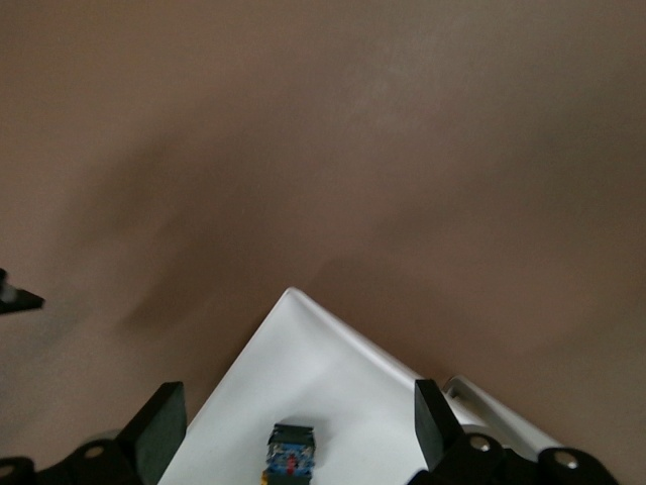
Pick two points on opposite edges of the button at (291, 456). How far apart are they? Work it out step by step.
Physical span ≈ 4.1 cm
Edge pixels: (268, 453), (313, 459)
Span in the image = √((313 - 268)² + (459 - 453)²) = 45 px
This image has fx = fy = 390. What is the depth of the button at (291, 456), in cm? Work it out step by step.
Depth = focal length × physical span / span in the image = 390 × 4.1 / 45 = 35.5 cm
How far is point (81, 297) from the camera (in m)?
0.370
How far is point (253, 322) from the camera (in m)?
0.380
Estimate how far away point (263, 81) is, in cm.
36.7
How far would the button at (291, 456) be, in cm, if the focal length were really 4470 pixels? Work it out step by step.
Depth = focal length × physical span / span in the image = 4470 × 4.1 / 45 = 407.3 cm
